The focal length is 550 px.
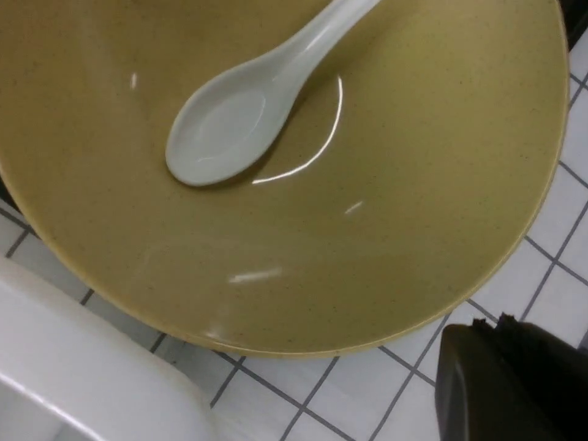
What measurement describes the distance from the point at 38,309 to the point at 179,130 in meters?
0.145

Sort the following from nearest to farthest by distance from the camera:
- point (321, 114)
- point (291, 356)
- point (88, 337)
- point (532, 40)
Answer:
point (88, 337), point (291, 356), point (532, 40), point (321, 114)

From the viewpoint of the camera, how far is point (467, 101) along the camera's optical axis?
0.252 meters

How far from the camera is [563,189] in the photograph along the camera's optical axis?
0.324 meters

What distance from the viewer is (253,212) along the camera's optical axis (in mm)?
273

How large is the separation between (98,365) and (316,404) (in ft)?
0.585

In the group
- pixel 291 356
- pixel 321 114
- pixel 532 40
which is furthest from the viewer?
pixel 321 114

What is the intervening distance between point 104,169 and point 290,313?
0.318ft

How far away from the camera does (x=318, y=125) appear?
0.287m

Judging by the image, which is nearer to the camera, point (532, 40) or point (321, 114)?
point (532, 40)

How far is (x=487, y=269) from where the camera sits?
215 mm

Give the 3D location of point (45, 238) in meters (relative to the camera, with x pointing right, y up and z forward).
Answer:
(-0.084, -0.006, 0.186)

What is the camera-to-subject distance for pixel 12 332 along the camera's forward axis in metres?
0.122

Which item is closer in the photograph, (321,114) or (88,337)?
(88,337)

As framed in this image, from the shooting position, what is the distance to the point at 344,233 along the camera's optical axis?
26.8 cm

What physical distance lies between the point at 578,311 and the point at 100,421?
0.938 ft

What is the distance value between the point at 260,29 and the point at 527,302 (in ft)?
0.683

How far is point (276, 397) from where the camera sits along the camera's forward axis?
279mm

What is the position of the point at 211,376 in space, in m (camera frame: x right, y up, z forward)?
(-0.041, -0.078, 0.272)

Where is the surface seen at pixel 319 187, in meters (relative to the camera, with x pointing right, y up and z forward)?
(0.013, 0.017, 0.282)

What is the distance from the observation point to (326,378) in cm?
28.6

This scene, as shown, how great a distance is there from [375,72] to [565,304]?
17.2 centimetres
